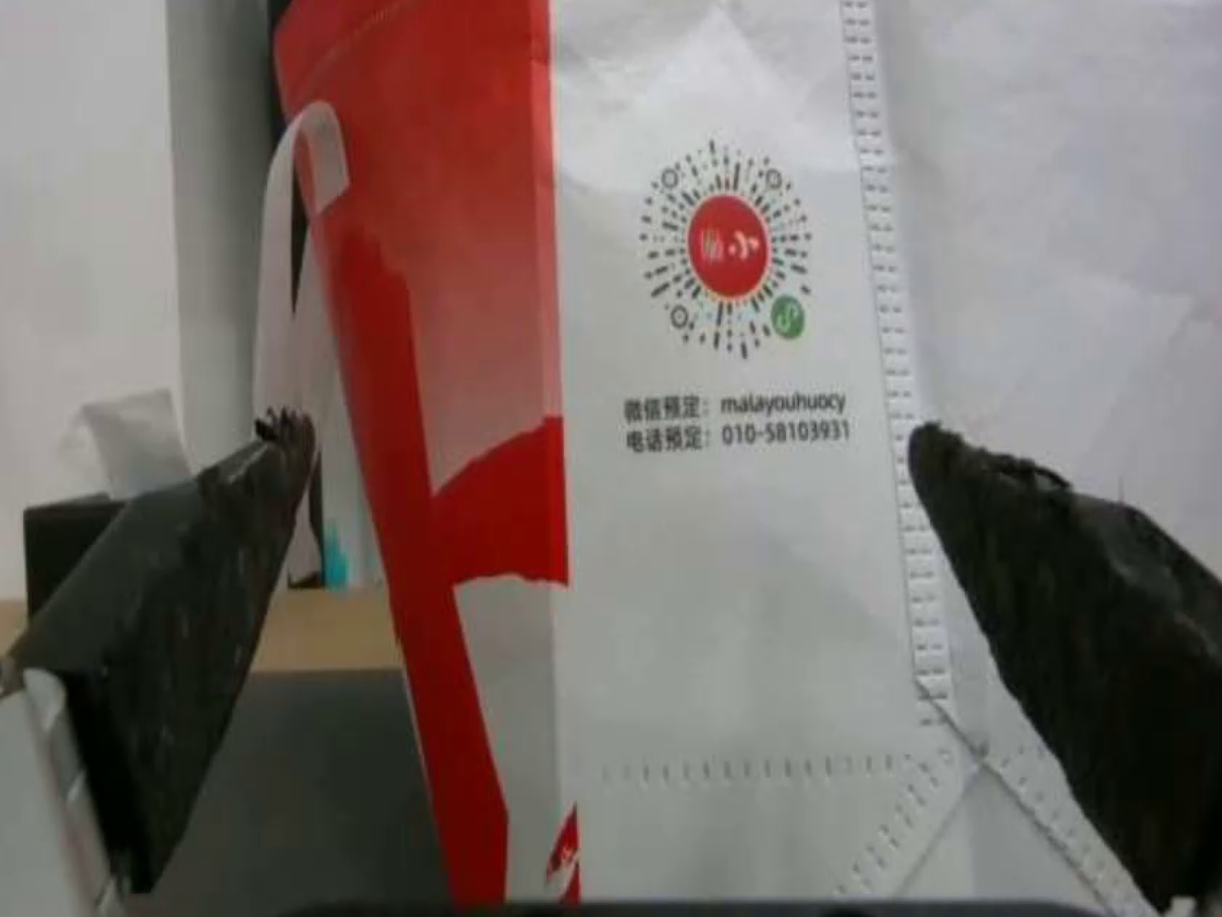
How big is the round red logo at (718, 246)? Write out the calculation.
Real span ≈ 2.2 cm
Edge pixels: (688, 246), (769, 246)
Span in pixels = 769 − 688 = 81 px
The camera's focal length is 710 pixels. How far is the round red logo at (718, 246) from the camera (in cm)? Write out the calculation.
Distance = focal length × real span ÷ span in pixels = 710 × 2.2 ÷ 81 = 19.3 cm
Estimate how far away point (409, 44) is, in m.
0.218
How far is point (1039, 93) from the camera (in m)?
0.195
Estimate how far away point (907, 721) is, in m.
0.185
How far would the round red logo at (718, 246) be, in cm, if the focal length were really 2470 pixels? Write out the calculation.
Distance = focal length × real span ÷ span in pixels = 2470 × 2.2 ÷ 81 = 67.1 cm
